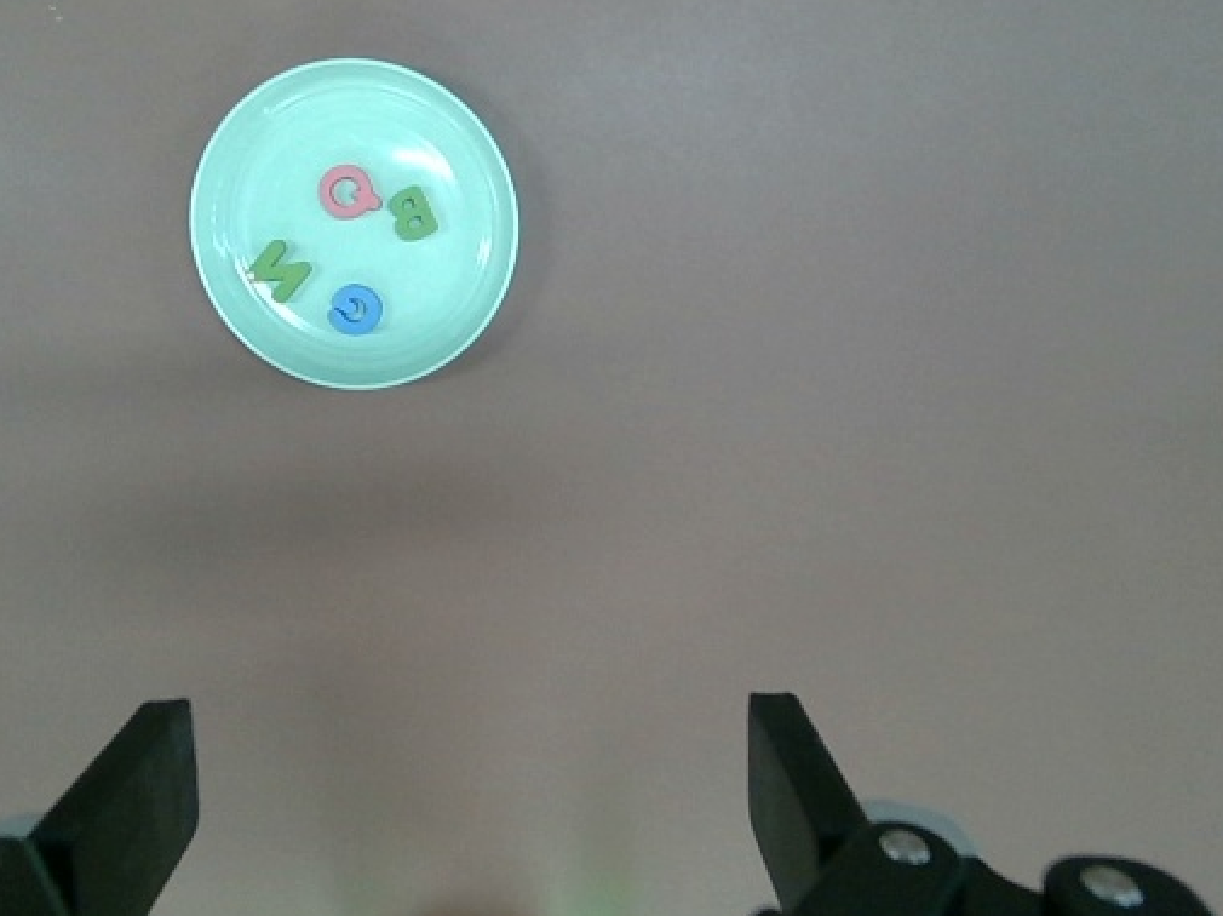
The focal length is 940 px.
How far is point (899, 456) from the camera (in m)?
0.62
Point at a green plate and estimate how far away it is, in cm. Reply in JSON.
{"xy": [352, 209], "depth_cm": 58.6}
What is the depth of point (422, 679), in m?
0.65
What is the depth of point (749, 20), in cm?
56.9
